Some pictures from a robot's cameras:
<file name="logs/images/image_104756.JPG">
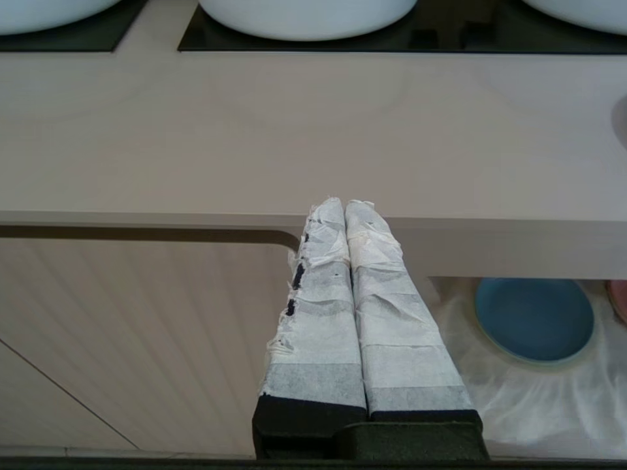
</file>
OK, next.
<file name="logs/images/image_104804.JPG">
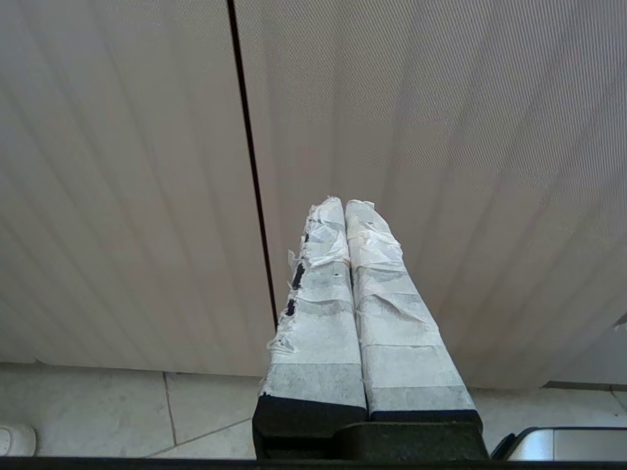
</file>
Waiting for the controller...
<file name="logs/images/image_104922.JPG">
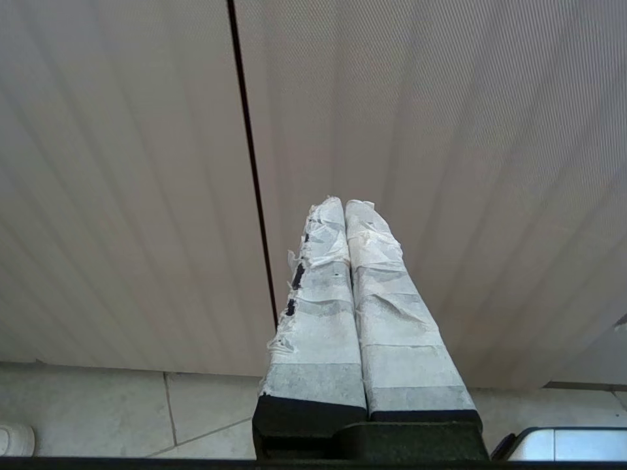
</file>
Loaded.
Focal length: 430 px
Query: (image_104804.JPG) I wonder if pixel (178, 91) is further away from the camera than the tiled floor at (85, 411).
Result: no
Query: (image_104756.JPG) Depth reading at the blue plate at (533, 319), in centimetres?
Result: 72.1 centimetres
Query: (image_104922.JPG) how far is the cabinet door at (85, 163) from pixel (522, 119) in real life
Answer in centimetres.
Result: 32.1 centimetres
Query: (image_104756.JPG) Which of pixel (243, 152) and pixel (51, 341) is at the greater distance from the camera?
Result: pixel (51, 341)
